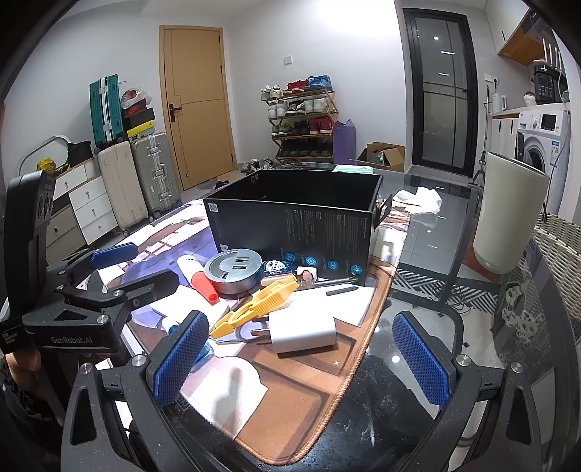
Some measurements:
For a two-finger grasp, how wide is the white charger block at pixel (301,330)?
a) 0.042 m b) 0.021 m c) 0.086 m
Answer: a
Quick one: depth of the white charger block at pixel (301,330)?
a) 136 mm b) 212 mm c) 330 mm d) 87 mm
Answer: a
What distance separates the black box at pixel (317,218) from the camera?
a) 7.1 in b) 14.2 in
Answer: a
